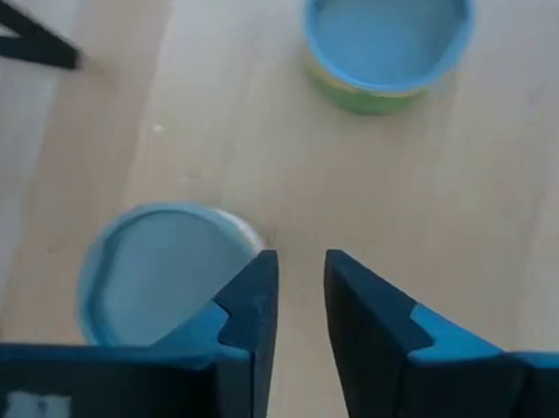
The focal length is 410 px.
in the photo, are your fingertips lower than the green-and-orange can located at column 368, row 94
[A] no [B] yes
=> [B] yes
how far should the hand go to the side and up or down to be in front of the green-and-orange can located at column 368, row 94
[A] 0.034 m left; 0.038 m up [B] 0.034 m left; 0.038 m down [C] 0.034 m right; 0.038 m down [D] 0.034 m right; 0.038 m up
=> [D] 0.034 m right; 0.038 m up
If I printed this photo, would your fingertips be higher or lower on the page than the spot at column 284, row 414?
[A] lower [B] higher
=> [B] higher
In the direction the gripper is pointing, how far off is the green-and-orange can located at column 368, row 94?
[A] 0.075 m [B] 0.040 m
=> [A] 0.075 m
